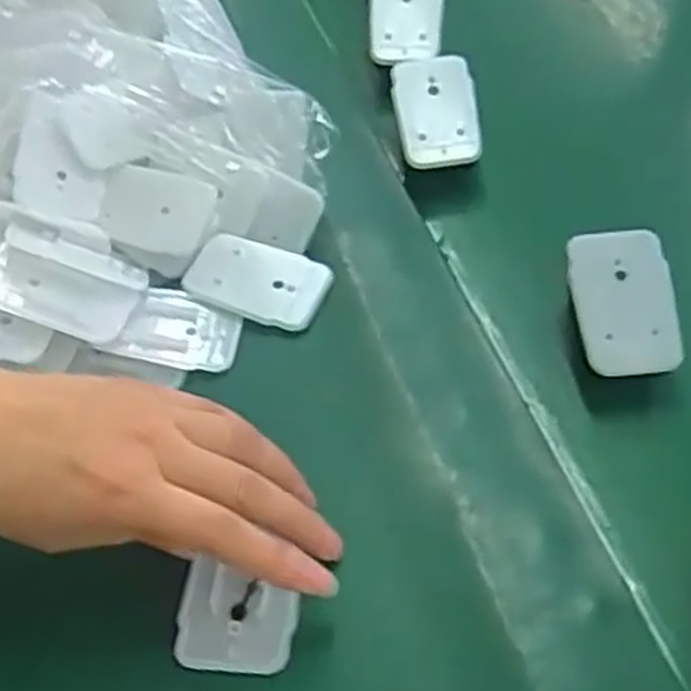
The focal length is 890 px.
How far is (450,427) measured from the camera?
0.402 m

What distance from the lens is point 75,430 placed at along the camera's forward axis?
0.317m

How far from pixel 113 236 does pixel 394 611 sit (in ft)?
0.774

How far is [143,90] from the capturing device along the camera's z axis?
0.462 metres

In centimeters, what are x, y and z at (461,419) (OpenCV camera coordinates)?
(5.3, 3.3, 40.4)

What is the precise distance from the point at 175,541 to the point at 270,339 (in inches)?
5.74

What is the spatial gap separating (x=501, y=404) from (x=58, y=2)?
0.323 meters

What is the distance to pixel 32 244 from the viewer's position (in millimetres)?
438

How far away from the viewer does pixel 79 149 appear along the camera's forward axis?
46.2 centimetres

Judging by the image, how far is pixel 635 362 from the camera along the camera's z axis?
39.4 cm

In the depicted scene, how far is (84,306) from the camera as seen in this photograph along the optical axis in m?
0.426

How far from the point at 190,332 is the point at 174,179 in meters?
0.085

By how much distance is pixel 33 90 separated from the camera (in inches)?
18.28

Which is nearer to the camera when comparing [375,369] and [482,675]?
[482,675]

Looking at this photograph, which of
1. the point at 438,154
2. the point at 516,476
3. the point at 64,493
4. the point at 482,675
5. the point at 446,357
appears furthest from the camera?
the point at 438,154

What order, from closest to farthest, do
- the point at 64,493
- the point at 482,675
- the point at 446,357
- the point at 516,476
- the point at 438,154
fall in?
the point at 64,493 < the point at 482,675 < the point at 516,476 < the point at 446,357 < the point at 438,154

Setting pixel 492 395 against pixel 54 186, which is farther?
pixel 54 186

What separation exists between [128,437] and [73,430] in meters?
0.019

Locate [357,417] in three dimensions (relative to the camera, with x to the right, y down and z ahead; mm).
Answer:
(5, 34, 412)

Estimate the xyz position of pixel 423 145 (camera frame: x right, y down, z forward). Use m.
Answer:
(0.042, -0.109, 0.487)

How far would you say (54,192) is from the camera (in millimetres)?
456

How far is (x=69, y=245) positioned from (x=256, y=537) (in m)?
0.198
